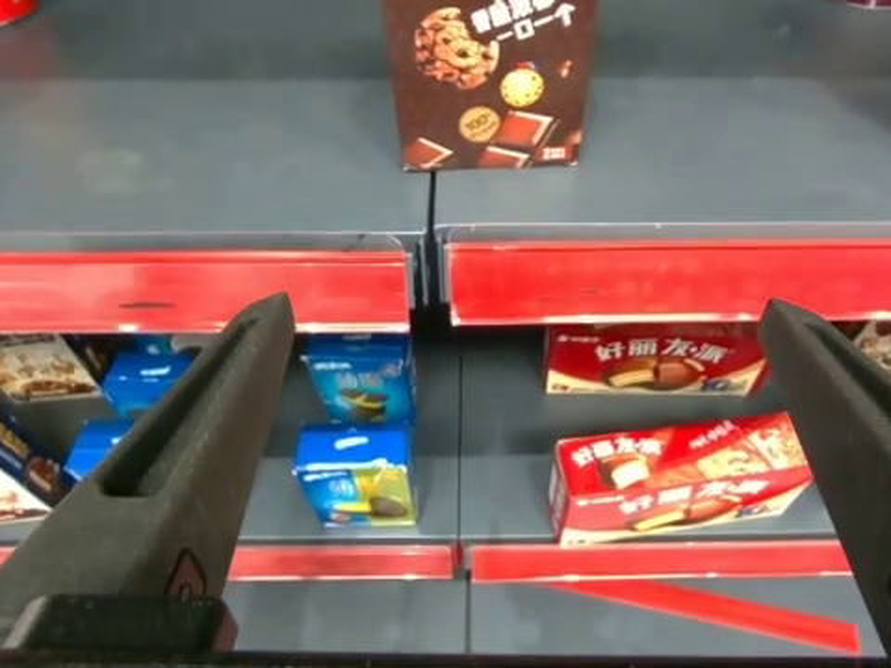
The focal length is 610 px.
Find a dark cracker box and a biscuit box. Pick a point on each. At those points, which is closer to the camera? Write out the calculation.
Dark cracker box: at (492, 58), depth ≈ 27.0 cm
Biscuit box: at (672, 479), depth ≈ 54.3 cm
Depths: 27.0 < 54.3
Answer: dark cracker box
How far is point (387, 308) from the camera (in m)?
0.298
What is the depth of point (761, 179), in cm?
31.4
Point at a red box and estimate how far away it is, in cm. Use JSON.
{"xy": [689, 359], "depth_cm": 67.0}
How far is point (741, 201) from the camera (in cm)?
30.3
